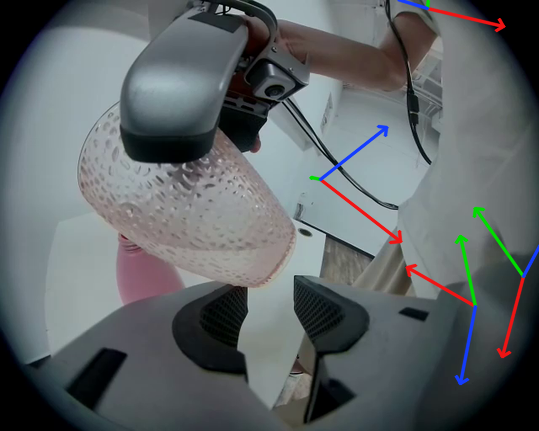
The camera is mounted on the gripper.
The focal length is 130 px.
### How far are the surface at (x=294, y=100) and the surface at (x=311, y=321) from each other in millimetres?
About 1086 mm apart.

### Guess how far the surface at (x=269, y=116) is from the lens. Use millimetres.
Its depth is about 805 mm.

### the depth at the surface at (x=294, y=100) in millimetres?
The depth is 695 mm.

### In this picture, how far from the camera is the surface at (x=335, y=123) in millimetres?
1924 mm from the camera.

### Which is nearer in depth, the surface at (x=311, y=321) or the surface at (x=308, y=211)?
It's the surface at (x=311, y=321).

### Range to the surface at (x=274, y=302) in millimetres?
Around 215 mm.

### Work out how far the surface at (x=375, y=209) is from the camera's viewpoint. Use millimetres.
Looks like 1900 mm.

